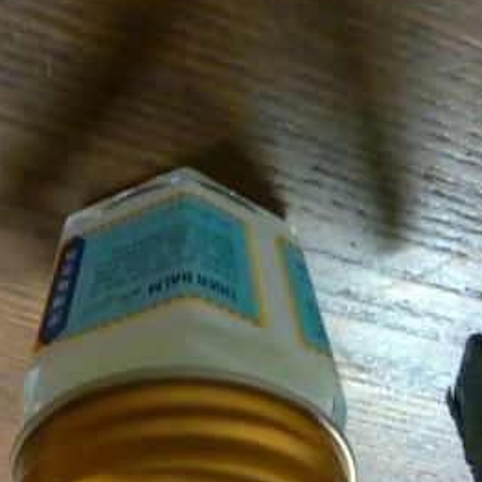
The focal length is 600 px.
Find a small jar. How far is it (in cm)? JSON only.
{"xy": [184, 390], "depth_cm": 6.1}
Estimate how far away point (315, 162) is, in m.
0.097
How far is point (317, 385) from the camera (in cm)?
6.9
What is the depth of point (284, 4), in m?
0.084
